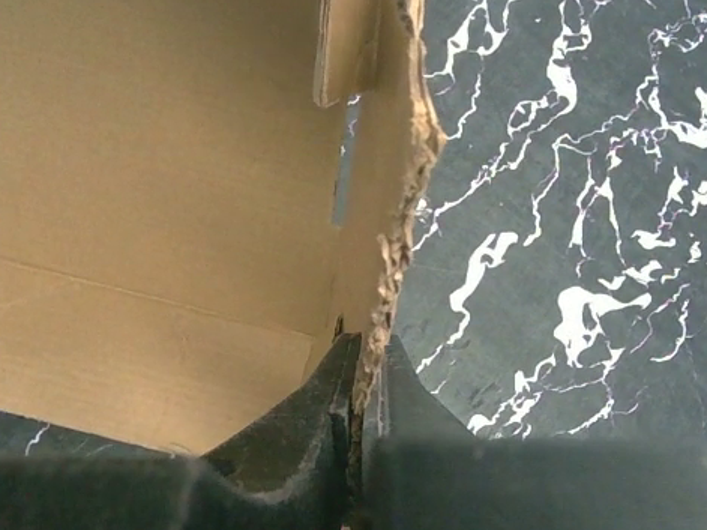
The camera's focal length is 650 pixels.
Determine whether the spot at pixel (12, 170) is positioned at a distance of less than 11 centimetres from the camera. No.
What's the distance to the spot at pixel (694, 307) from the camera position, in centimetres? 31.7
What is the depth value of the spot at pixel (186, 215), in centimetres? 25.6
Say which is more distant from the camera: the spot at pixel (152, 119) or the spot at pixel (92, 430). spot at pixel (92, 430)
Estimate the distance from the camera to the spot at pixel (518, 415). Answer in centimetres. 28.8
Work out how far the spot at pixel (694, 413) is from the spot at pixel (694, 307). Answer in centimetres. 5.5
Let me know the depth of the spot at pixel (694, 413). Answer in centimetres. 29.6
